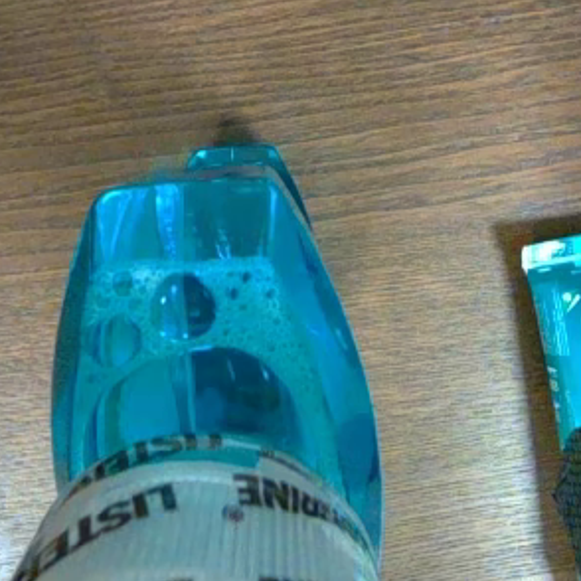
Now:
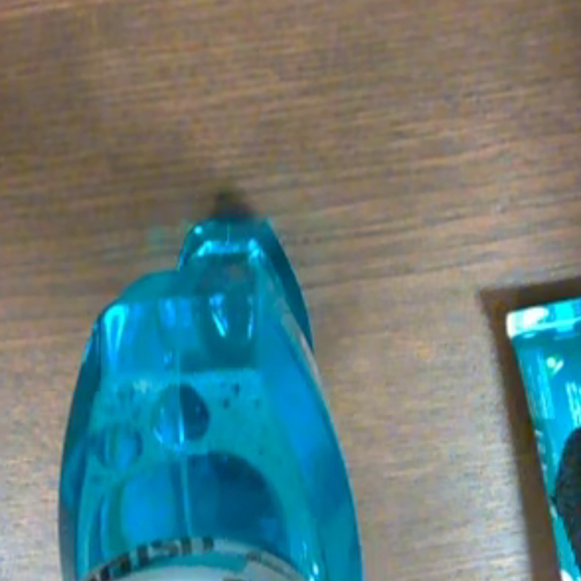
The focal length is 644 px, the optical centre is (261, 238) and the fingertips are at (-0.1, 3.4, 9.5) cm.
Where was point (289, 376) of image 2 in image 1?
[303, 270]
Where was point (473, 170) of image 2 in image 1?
[489, 96]
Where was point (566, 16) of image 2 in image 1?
out of view
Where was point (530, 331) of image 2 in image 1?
[546, 264]
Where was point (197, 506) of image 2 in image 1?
[201, 405]
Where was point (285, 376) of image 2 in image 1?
[298, 270]
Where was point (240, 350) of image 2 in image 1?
[250, 238]
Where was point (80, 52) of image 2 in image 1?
out of view
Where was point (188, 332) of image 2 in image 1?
[193, 219]
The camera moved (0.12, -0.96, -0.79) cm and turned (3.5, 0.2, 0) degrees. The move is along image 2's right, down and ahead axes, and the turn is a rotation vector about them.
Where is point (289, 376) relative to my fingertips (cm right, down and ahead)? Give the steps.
Match in image 1: (303, 270)
Lens distortion: small
With the camera's turn undone = (303, 270) rotated by (-3.5, -0.2, 0) degrees = (301, 310)
Parallax in y = 310 - 376 = -66 px
Pixels from centre = 310 - 238 = 72 px
Depth = (focal length × move down - pixels from centre × move ahead) / parallax = (644 × (-0.96) - 72 × (-0.79)) / (-66) = (-618.24 - (-56.88)) / (-66) = -561.36 / (-66) = 8.5 cm
Right of the camera = (x - centre x) × depth / focal length = (289 - 261) × 8.5 / 644 = 0.4 cm
Down from the camera = (y - centre y) × depth / focal length = (376 - 238) × 8.5 / 644 = 1.8 cm
Offset = (right, down, depth) - fingertips = (0.4, 1.8, 8.5) - (-0.1, 3.4, 9.5) = (0.5, -1.6, -1.0) cm
Would the fingertips close on that exact spot? no
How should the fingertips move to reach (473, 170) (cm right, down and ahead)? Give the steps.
Match in image 1: (489, 96)
Lens distortion: small
With the camera's turn undone = (489, 96) rotated by (-3.5, -0.2, 0) degrees = (484, 137)
Parallax in y = 137 - 170 = -33 px
Pixels from centre = 137 - 238 = -101 px
Depth = (focal length × move down - pixels from centre × move ahead) / parallax = (644 × (-0.96) - (-101) × (-0.79)) / (-33) = (-618.24 - 79.79) / (-33) = -698.03 / (-33) = 21.2 cm
Right of the camera = (x - centre x) × depth / focal length = (473 - 261) × 21.2 / 644 = 7.0 cm
Down from the camera = (y - centre y) × depth / focal length = (170 - 238) × 21.2 / 644 = -2.2 cm
Offset = (right, down, depth) - fingertips = (7.0, -2.2, 21.2) - (-0.1, 3.4, 9.5) = (7.1, -5.6, 11.7) cm
Would the fingertips close on that exact spot? no
